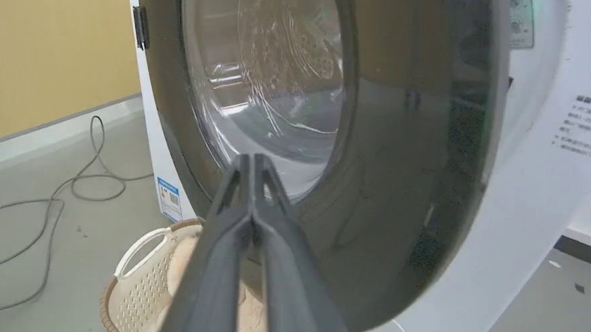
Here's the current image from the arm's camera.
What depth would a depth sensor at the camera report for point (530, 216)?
328 mm

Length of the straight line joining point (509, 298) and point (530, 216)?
108 mm

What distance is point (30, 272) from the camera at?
589 mm

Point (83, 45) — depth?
902 mm

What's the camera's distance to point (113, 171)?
880 mm

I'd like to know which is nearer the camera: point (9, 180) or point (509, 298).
point (509, 298)

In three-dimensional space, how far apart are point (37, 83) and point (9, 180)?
291 mm

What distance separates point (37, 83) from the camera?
839 mm

